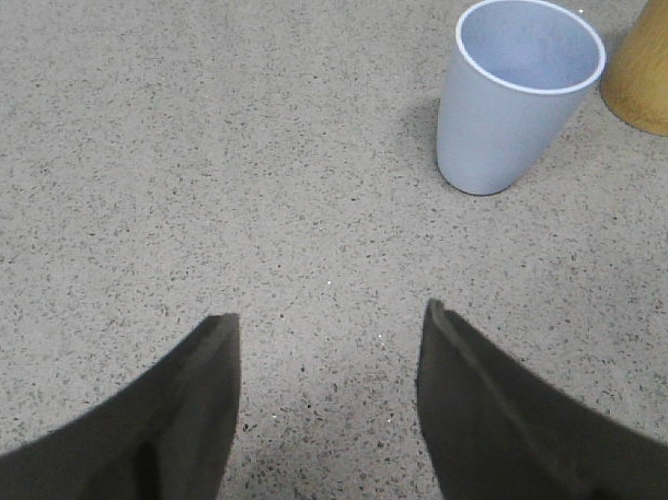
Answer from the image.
What is the direct line distance between point column 250, row 449 and point column 25, row 287 (millimetres)? The distance is about 159 mm.
What's the depth of point column 148, row 190 in this frame (millimetres)? Its depth is about 348 mm.
If you measured from the camera, how much farther would point column 204, row 243 be than point column 434, row 440 (millimetres)? 221 mm, approximately.
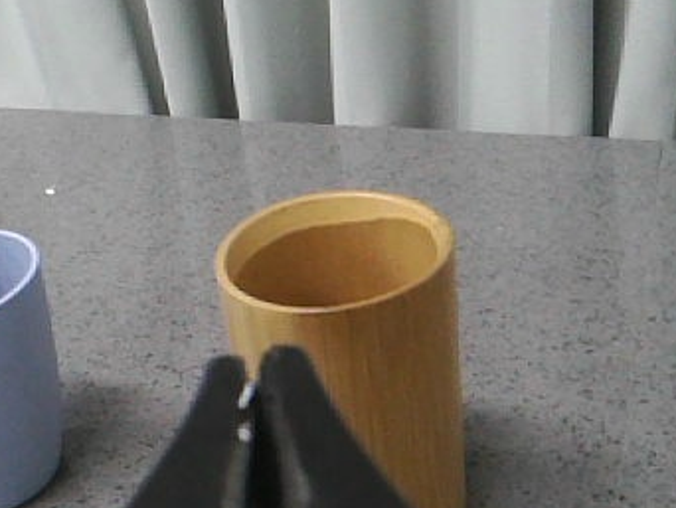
What is the direct line distance between point column 293, row 271 and point column 70, row 52 (millimetres)? The distance is about 494 mm.
What's the depth of point column 153, row 279 in this frame (millimetres)? Its depth is about 574 mm.
If you measured from the camera, how much farther would point column 70, row 52 be than point column 293, row 271 (millimetres)? 414 mm, approximately.
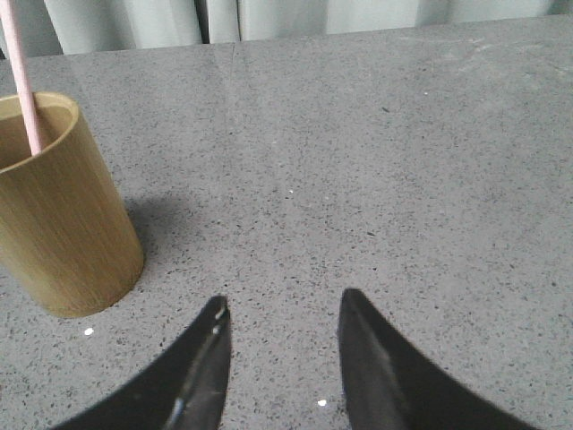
What is the direct line distance between point column 210, row 222 and point column 468, row 245 (millimetres)? The distance is about 199 mm.
What's the depth of point column 229, row 410 in this frame (millimetres)? Its depth is about 254 mm.
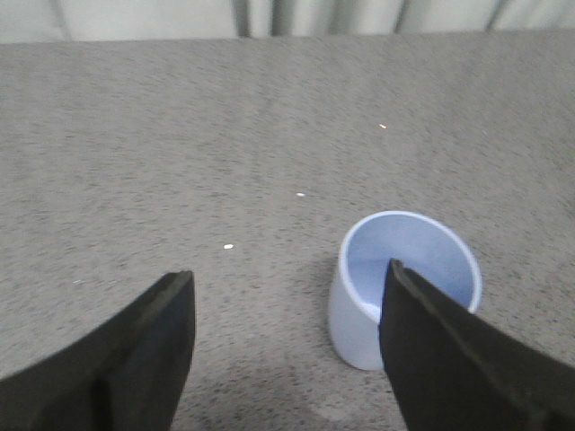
What is the direct line distance between point column 83, row 265 and point column 101, row 159 (millimetres)? The distance is about 110 mm.
What's the depth of point column 120, row 212 in this frame (millimetres)? Its depth is about 374 mm.
